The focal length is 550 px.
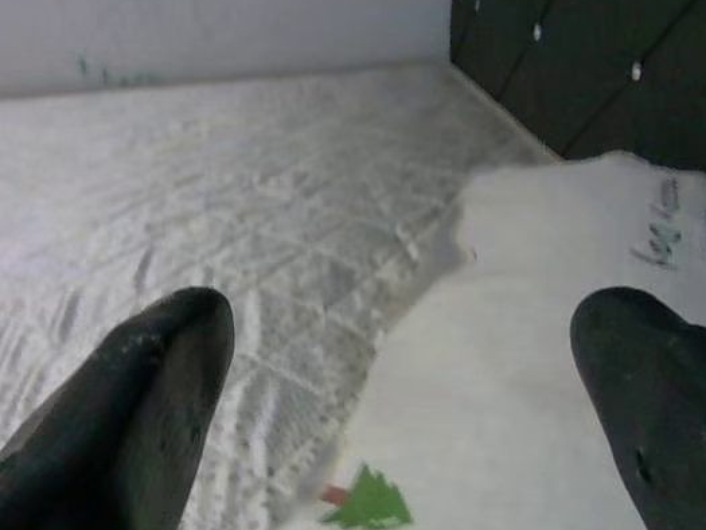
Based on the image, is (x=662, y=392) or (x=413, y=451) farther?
(x=413, y=451)

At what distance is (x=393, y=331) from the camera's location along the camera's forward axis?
0.386 meters

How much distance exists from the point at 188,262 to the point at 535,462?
513 millimetres

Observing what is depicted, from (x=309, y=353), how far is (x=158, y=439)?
1.553 ft

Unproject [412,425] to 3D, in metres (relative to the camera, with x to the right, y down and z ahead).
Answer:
(0.033, 0.090, 0.301)

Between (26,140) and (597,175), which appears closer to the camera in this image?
(597,175)

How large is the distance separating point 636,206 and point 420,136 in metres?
0.562

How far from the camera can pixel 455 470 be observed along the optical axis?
0.879 feet

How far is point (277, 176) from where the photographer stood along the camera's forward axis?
84.5cm

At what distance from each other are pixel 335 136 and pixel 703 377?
921 millimetres

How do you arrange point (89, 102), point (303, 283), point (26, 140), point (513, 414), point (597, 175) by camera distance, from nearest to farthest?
point (513, 414) → point (597, 175) → point (303, 283) → point (26, 140) → point (89, 102)

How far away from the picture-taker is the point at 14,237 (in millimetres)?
734

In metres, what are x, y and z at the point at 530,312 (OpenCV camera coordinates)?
(0.110, 0.030, 0.336)

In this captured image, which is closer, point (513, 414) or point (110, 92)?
point (513, 414)

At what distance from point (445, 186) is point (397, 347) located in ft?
1.576

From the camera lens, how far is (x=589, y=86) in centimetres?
75.8

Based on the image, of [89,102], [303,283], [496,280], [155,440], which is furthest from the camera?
[89,102]

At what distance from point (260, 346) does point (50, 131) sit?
0.736m

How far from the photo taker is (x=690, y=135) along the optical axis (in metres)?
0.592

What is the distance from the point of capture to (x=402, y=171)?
0.842 metres

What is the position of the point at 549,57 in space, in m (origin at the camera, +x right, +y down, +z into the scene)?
(0.305, -0.322, 0.846)

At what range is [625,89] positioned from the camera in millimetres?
688

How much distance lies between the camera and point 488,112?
101.0 centimetres
